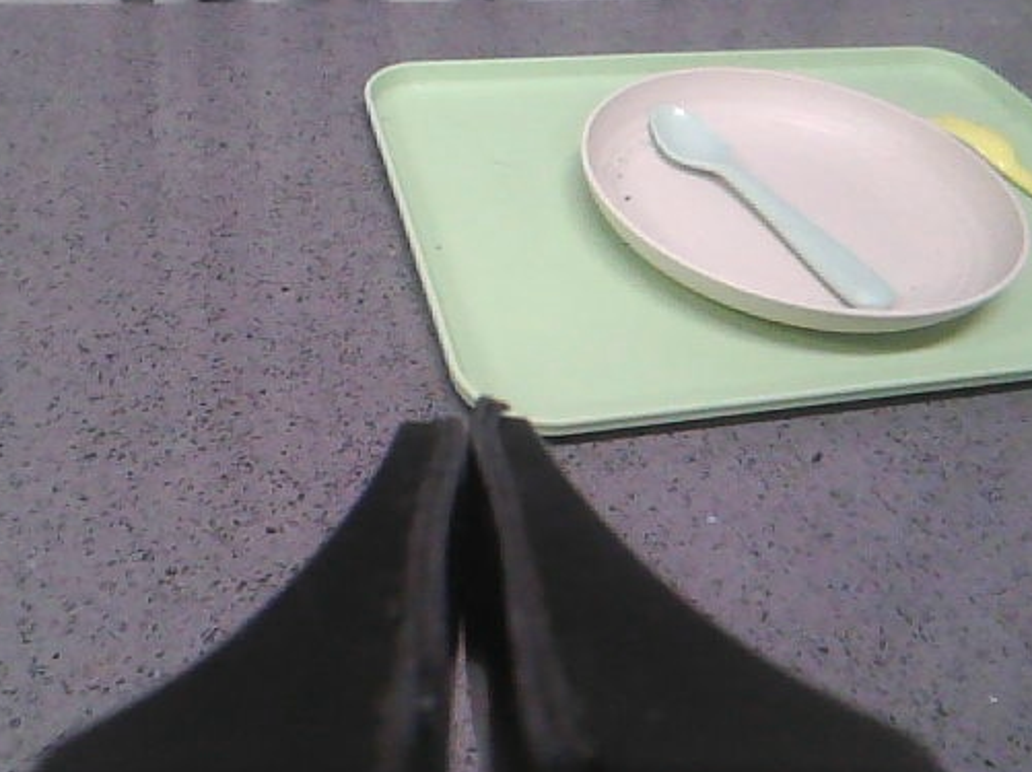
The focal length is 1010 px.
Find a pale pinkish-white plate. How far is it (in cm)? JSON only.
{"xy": [921, 208], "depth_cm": 48.1}
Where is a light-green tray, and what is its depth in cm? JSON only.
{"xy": [559, 326], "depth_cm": 40.8}
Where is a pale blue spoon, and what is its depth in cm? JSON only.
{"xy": [682, 136], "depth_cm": 50.6}
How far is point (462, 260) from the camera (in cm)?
43.5
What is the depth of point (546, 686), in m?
0.067
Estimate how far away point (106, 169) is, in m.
0.469
